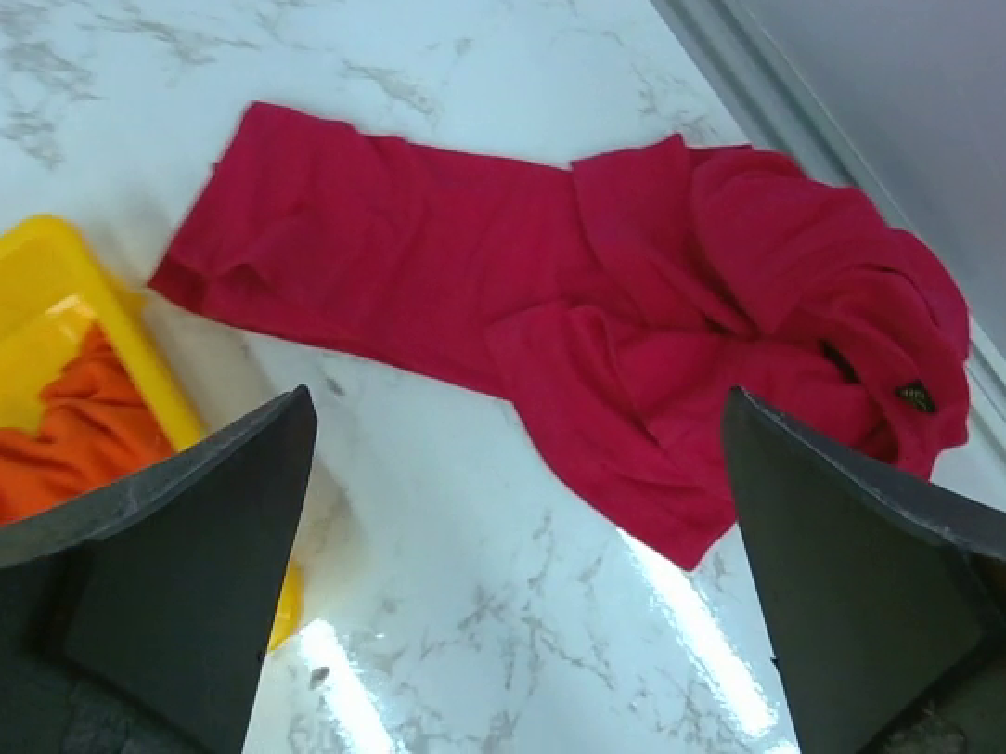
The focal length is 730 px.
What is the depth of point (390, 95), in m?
0.44
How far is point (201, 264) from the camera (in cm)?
39.3
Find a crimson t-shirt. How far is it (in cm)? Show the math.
Location: (563, 290)
Edge pixels: (249, 108), (933, 463)
Size in pixels = √((933 - 249)² + (463 - 108)²) = 771 px
Actual size ≈ 41.2 cm
Depth = focal length × actual size / size in pixels = 730 × 41.2 / 771 = 39.0 cm
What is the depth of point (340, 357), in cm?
40.7
